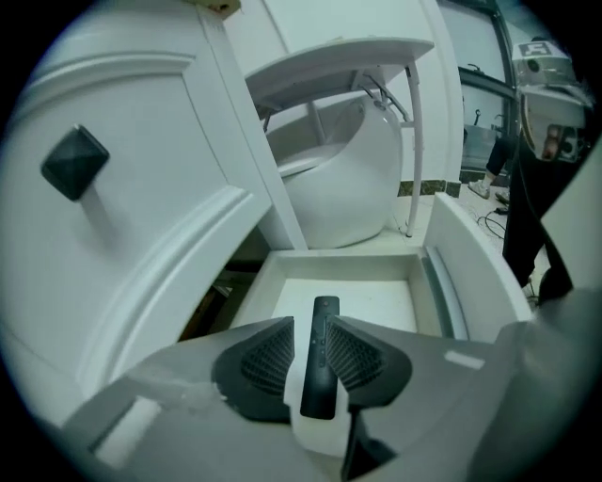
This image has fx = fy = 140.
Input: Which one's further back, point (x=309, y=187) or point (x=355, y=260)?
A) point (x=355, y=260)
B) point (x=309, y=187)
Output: B
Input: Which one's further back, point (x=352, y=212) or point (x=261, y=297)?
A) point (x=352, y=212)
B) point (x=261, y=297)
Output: A
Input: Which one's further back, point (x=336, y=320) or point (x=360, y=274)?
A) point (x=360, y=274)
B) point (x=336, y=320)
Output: A
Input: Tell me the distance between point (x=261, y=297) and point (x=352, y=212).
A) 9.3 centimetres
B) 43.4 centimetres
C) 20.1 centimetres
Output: B
